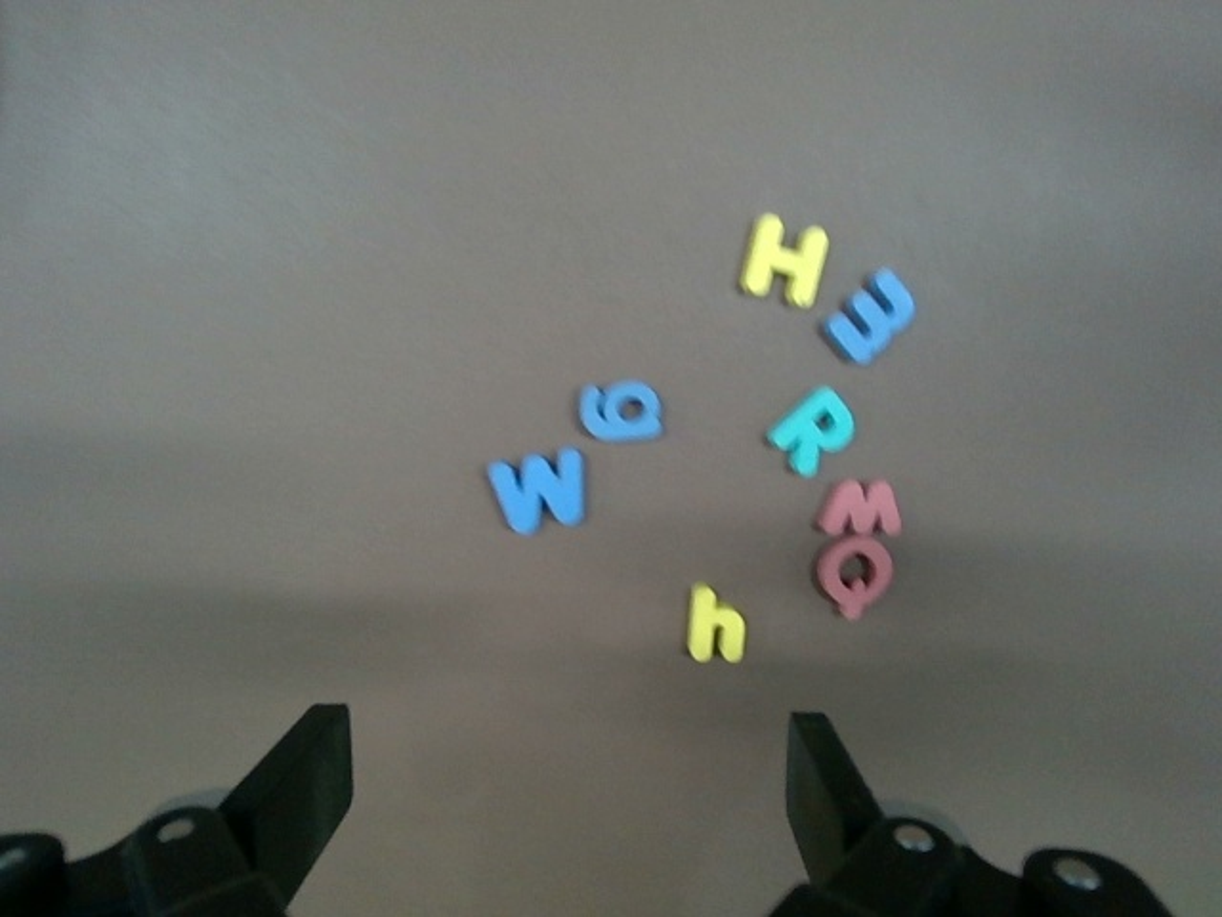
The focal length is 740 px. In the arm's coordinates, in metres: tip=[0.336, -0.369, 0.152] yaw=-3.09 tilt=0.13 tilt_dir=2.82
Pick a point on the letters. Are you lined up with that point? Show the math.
Letters: at (716, 621)
Spot straight below the gripper: (549, 559)
Offset right in the picture ≈ 0.075 m
Offset up in the picture ≈ -0.031 m
Picture right, in the arm's axes = (cos(yaw), sin(yaw)) = (cos(-3.09), sin(-3.09)) = (-0.999, -0.052)
Picture up, in the arm's axes = (-sin(yaw), cos(yaw)) = (0.052, -0.999)
Move = offset right × picture right + offset up × picture up = 0.075 × (-0.999, -0.052) + (-0.031) × (0.052, -0.999) = (-0.077, 0.027) m
New position = tip + move = (0.336, -0.369) + (-0.077, 0.027) = (0.259, -0.342) m
Distance to move = √((-0.077)² + 0.027²) = 0.082 m
Lined up (within 0.02 m)? 0.082 ≥ 0.02, so no
